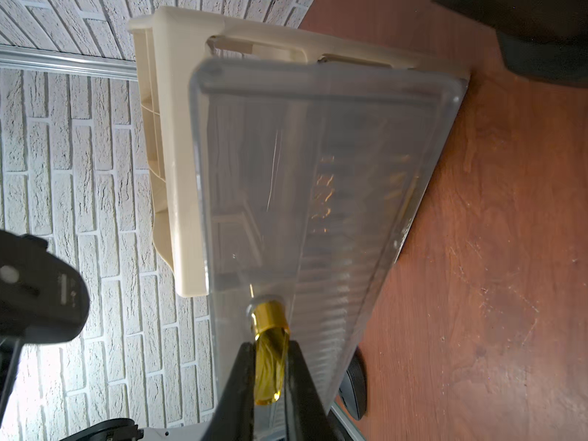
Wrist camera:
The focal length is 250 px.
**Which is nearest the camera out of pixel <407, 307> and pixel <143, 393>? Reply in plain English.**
Between pixel <407, 307> and pixel <143, 393>, the one more in the foreground is pixel <407, 307>.

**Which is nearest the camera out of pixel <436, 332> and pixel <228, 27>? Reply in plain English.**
Between pixel <436, 332> and pixel <228, 27>, the one more in the foreground is pixel <228, 27>.

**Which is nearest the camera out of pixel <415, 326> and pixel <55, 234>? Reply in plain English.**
Between pixel <415, 326> and pixel <55, 234>, the one more in the foreground is pixel <415, 326>.

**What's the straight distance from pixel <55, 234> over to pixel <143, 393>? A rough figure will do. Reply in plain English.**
The direct distance between pixel <55, 234> and pixel <143, 393> works out to 46 cm.

